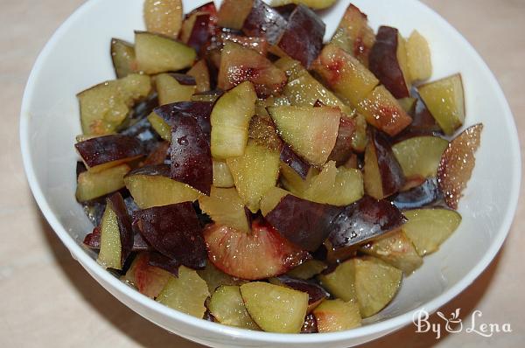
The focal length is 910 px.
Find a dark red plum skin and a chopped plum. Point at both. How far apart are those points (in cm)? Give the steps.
Dark red plum skin: pixel (191, 155), depth ≈ 31.9 cm
Chopped plum: pixel (251, 251), depth ≈ 32.2 cm
Difference across the image ≈ 4.0 cm
Depth difference = 32.2 - 31.9 = 0.3 cm
Straight-line distance = sqrt(difference across the image^2 + depth difference^2) = sqrt(4.0^2 + 0.3^2) = 4.0 cm
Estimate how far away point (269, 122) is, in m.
0.33
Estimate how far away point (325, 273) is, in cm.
34.0
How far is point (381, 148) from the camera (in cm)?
34.7
